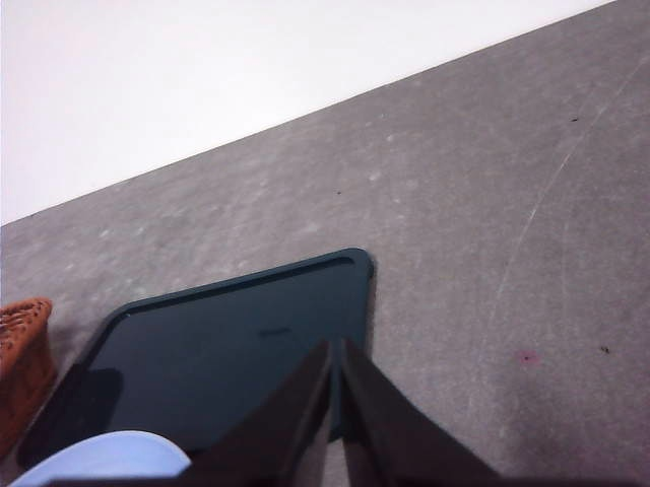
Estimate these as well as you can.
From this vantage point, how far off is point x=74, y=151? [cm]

79.2

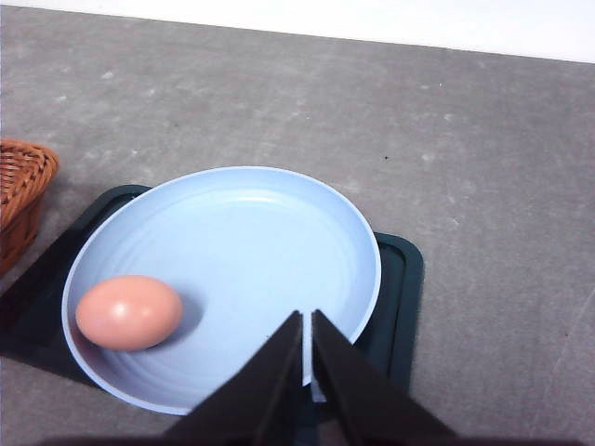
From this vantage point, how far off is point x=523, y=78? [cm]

53.1

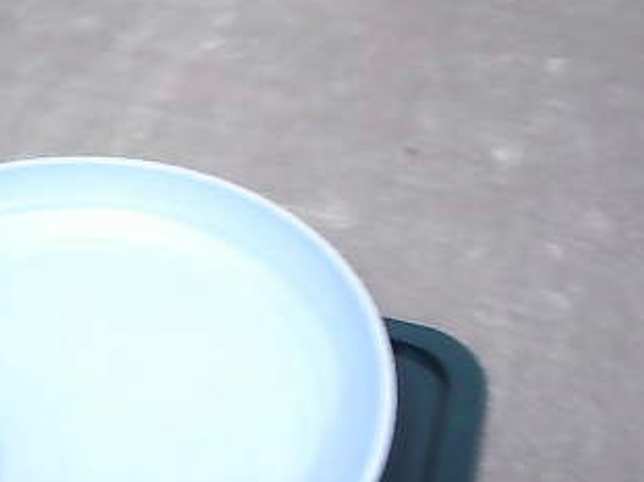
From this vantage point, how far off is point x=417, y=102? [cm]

44.6

